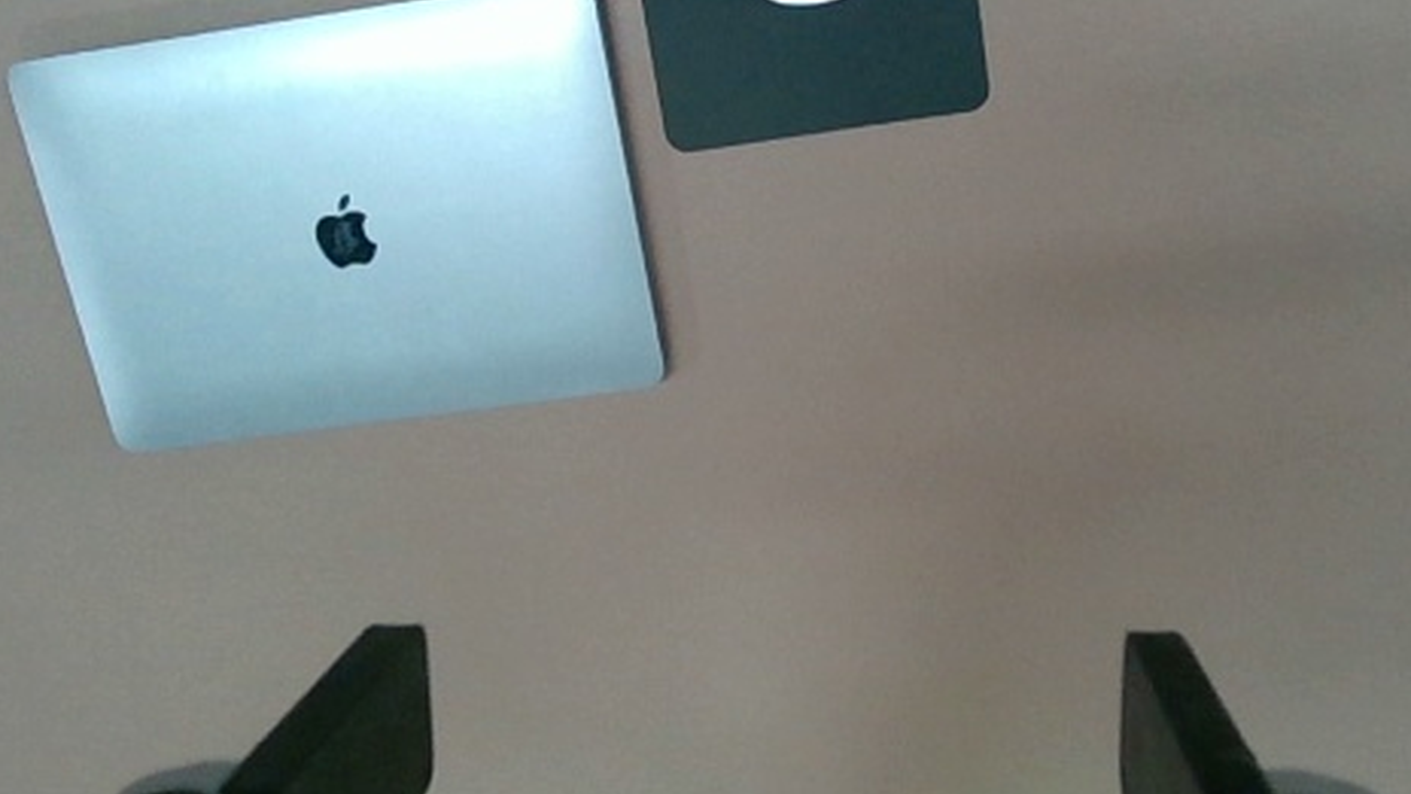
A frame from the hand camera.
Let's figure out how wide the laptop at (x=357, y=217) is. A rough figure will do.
21 centimeters
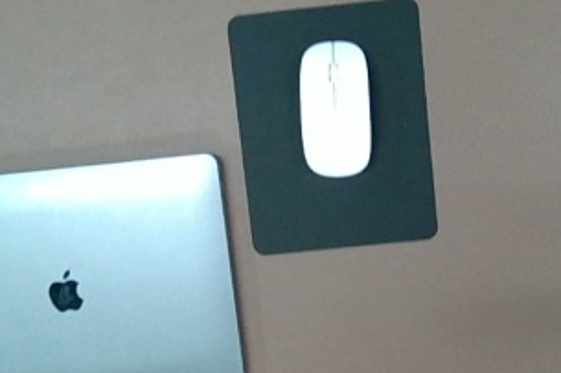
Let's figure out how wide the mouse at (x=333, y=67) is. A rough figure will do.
6 centimeters
